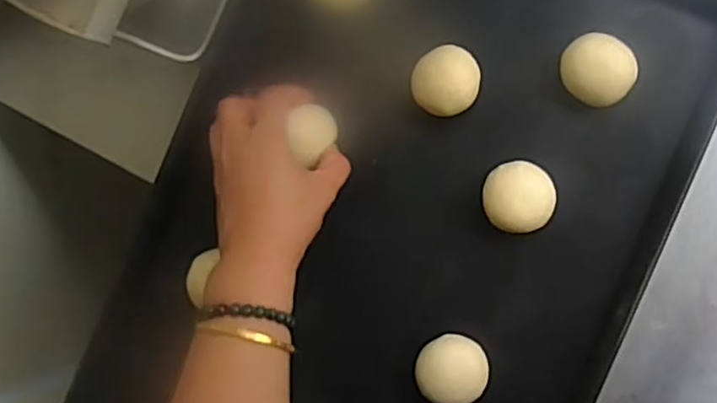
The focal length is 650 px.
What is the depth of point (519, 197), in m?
0.518
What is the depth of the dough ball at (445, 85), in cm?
53.5
